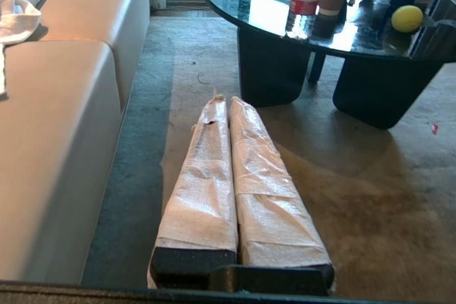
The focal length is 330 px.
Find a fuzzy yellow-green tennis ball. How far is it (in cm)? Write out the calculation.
Location: (407, 19)
Endpoints: (407, 5), (407, 32)
Apparent span = 32 − 5 = 27 px
Actual span ≈ 6.8 cm
Distance from the camera = focal length × actual span / apparent span = 330 × 6.8 / 27 = 83.1 cm
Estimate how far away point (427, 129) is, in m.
1.244
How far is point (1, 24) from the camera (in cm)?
78.3
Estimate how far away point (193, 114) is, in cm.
129.0
